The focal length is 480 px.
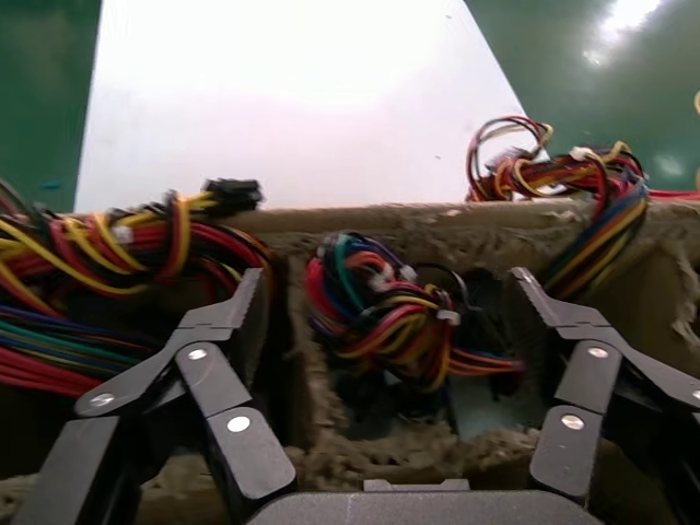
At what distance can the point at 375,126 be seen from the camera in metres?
0.616

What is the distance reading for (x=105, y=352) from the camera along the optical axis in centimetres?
14.1

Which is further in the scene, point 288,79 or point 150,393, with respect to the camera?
point 288,79

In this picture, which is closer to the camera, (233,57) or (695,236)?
(695,236)

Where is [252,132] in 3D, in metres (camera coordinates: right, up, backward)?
(-0.117, 0.154, -0.570)

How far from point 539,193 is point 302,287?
0.143m

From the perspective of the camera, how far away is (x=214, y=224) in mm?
158

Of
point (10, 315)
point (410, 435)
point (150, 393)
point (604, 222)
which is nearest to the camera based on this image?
point (150, 393)

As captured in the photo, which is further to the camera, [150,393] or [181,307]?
[181,307]

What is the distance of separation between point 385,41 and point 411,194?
0.296m

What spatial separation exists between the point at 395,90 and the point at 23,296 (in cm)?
60.2

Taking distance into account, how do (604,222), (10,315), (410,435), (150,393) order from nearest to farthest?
(150,393), (10,315), (410,435), (604,222)

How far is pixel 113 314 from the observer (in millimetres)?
161

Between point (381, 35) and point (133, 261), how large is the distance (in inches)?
26.78

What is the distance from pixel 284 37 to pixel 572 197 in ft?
1.834

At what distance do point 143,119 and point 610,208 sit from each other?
51.1 cm

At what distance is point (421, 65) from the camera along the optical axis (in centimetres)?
70.4

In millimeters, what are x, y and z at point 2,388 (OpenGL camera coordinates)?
(-107, -39, -146)

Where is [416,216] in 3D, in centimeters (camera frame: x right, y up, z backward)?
(2.6, 1.8, -18.9)

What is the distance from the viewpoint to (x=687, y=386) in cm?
9.4

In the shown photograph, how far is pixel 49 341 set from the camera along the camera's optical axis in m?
0.132

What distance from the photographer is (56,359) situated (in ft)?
0.438

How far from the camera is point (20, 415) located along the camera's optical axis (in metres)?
0.153
